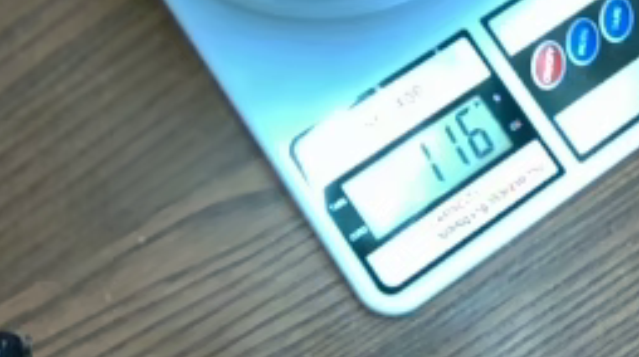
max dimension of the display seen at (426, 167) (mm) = 51
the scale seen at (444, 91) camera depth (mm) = 257
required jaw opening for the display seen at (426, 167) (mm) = 20
